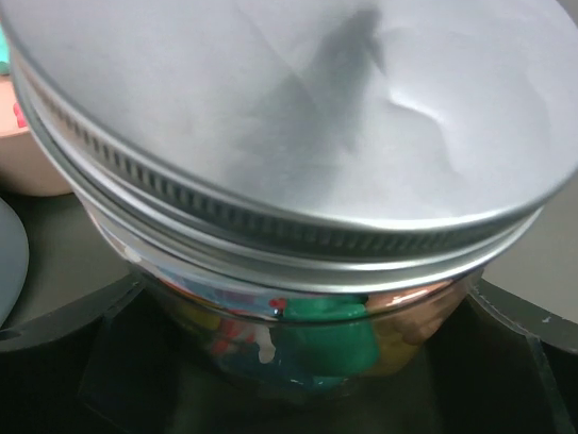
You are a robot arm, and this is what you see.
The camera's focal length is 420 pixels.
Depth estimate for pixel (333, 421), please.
120 millimetres
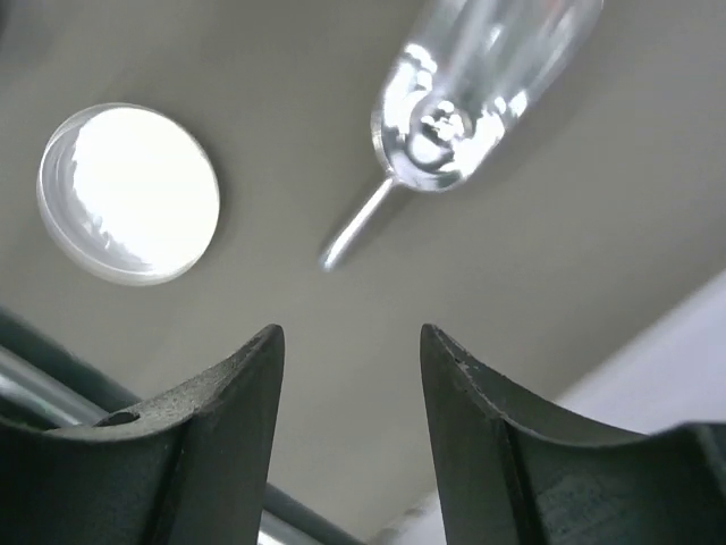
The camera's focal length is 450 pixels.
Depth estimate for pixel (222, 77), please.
219 millimetres
